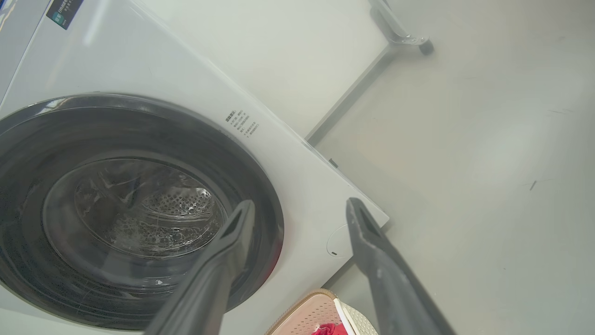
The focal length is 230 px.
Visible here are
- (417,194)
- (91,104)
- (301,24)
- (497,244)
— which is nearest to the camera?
(91,104)

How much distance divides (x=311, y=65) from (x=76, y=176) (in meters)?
0.85

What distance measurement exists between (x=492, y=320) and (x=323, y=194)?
0.35 meters

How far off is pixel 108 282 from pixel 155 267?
81mm

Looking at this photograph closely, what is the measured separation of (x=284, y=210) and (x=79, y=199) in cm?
34.3

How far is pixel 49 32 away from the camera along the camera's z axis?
252 mm

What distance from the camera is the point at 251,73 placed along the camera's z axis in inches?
34.44

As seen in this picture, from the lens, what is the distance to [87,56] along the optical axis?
0.27m

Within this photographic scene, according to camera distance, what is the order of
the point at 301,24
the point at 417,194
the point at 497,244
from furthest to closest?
1. the point at 301,24
2. the point at 417,194
3. the point at 497,244

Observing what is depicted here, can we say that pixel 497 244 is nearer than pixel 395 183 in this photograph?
Yes

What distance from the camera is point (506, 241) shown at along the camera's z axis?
395 mm

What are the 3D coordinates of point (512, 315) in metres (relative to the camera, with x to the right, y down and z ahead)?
(0.333, 0.202, 0.336)

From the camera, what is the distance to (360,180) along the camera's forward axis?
759mm

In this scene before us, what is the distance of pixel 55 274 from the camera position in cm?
35.7

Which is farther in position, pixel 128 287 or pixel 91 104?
pixel 128 287

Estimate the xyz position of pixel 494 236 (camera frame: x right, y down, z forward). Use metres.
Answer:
(0.366, 0.094, 0.413)

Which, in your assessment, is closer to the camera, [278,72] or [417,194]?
[417,194]

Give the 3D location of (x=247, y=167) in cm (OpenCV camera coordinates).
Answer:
(-7.9, -2.9, 35.5)

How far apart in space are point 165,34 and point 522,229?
0.64 m

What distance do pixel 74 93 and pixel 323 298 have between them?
568 mm

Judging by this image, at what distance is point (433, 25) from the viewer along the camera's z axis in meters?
0.85

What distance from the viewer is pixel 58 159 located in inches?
11.76

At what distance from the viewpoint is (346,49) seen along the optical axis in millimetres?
933
